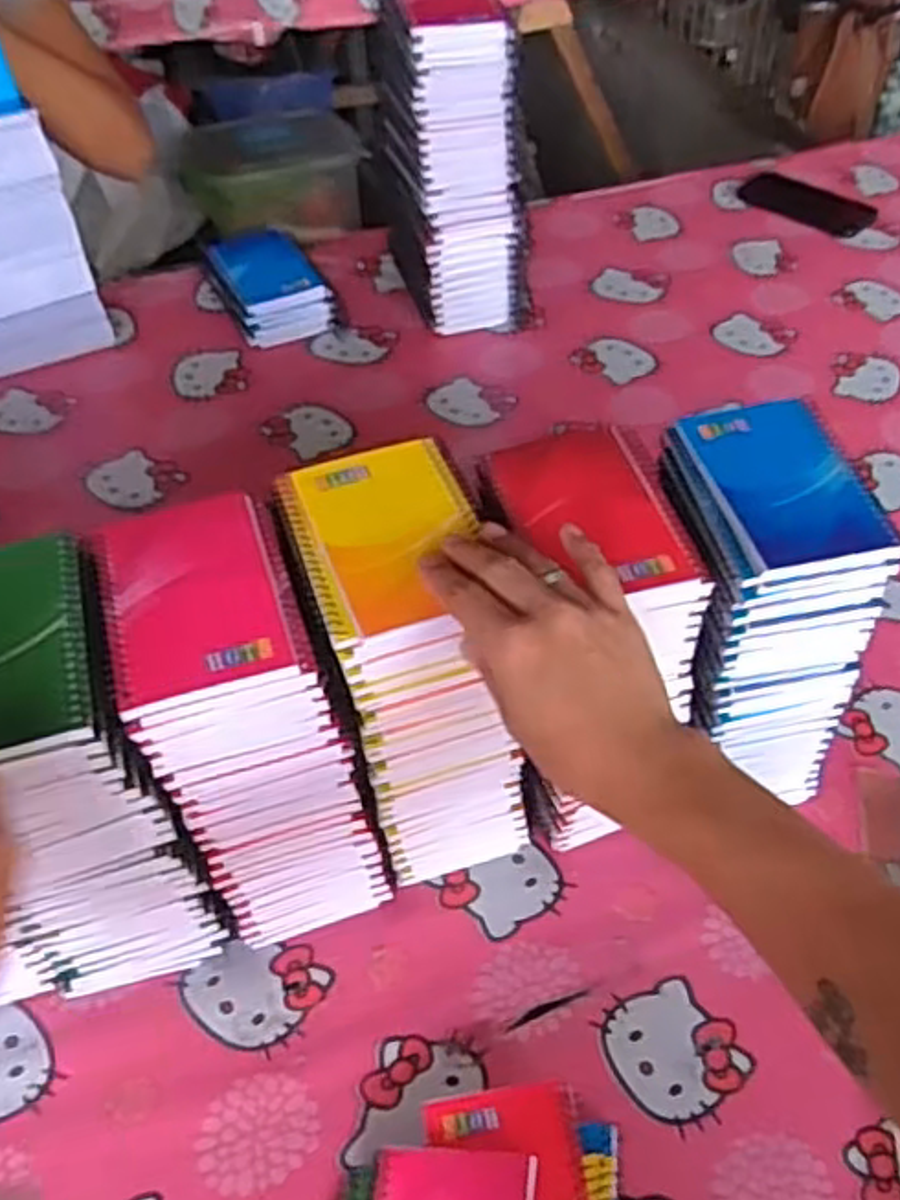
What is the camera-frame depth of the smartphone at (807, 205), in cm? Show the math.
Opposite edges: (740, 182), (870, 227)
Physical size across the view ~ 17.0 cm
Size in the image = sqrt((870 - 740)**2 + (227 - 182)**2) = 138 px
Focal length ~ 1040 px
Distance from the camera = focal length * physical size / size in the image = 1040 * 17.0 / 138 = 128.1 cm
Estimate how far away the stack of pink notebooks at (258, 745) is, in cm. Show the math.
Opposite edges: (152, 512), (309, 931)
Physical size across the view ~ 25.9 cm
Size in the image = sqrt((309 - 152)**2 + (931 - 512)**2) = 447 px
Distance from the camera = focal length * physical size / size in the image = 1040 * 25.9 / 447 = 60.3 cm
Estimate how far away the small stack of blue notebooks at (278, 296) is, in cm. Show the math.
Opposite edges: (246, 233), (300, 341)
Physical size across the view ~ 12.7 cm
Size in the image = sqrt((300 - 246)**2 + (341 - 233)**2) = 121 px
Distance from the camera = focal length * physical size / size in the image = 1040 * 12.7 / 121 = 109.2 cm
